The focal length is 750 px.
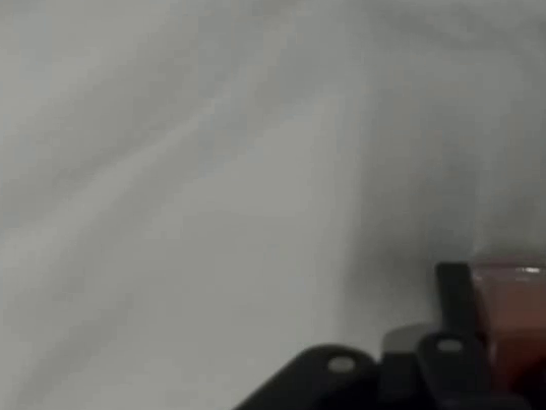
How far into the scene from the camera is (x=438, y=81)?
0.17 meters

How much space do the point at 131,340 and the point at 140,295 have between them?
1.2cm

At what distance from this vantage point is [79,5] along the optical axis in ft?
0.59

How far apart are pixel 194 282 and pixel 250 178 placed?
0.03 m

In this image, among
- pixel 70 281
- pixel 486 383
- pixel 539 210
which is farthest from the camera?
pixel 70 281

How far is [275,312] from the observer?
0.619 feet

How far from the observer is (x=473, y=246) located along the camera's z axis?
0.18 m

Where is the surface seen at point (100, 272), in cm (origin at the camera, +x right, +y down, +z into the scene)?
(-4.2, 1.7, 19.4)

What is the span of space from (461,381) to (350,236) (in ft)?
0.24

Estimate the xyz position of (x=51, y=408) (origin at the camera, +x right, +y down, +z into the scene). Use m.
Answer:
(-0.056, 0.053, 0.206)

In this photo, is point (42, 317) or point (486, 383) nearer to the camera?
point (486, 383)

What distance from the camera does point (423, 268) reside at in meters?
0.18

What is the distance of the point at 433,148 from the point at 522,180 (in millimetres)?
23

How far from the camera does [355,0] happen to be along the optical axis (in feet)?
0.55

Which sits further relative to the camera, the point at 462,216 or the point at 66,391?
the point at 66,391

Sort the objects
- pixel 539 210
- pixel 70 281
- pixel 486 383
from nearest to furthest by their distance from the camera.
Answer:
pixel 486 383 → pixel 539 210 → pixel 70 281

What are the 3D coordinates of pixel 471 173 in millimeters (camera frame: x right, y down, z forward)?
(47, -8, 172)

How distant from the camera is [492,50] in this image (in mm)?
165

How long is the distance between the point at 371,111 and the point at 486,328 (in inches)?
2.45

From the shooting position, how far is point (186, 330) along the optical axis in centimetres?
19.4

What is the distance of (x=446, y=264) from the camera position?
0.525 feet

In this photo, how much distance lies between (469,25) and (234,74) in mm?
55

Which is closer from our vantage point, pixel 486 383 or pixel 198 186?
pixel 486 383
